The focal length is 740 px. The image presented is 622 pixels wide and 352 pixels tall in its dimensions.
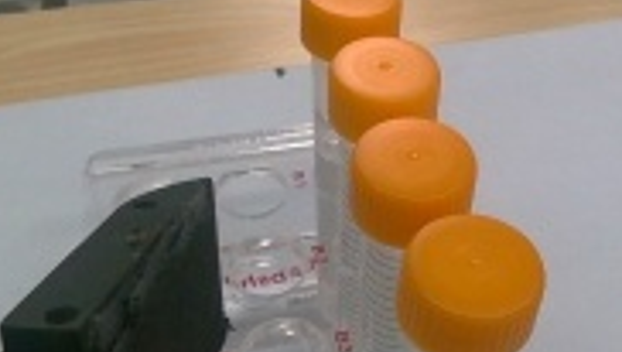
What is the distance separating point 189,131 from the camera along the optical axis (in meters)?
0.308

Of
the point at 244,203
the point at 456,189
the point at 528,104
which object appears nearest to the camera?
the point at 456,189

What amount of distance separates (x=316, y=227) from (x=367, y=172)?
6.1 centimetres

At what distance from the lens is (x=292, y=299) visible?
16.4cm

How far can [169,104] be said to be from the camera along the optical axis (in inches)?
12.58

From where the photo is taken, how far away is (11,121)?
31.5cm

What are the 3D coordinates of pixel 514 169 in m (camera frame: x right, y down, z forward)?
(0.081, -0.003, 0.287)

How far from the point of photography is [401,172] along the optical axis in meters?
0.117

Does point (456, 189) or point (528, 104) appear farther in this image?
point (528, 104)

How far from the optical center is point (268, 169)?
19.1 cm

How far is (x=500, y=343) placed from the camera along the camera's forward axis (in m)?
0.100

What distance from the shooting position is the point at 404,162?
0.119m

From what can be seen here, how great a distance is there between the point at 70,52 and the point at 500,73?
20.8 centimetres

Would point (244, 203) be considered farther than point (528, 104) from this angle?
No

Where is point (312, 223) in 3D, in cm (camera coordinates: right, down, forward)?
(0.1, 1.2, 17.8)

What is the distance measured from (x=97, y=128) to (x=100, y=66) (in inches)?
2.83

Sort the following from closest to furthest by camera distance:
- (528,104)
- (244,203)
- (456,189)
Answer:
(456,189), (244,203), (528,104)

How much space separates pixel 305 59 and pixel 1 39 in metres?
0.150

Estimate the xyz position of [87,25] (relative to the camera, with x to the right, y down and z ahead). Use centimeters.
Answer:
(-11.2, -7.6, 39.7)

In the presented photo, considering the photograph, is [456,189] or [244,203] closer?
[456,189]

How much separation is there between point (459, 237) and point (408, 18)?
30.9 cm

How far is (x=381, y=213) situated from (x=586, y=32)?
276 mm

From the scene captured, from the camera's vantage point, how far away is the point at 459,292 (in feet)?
0.328
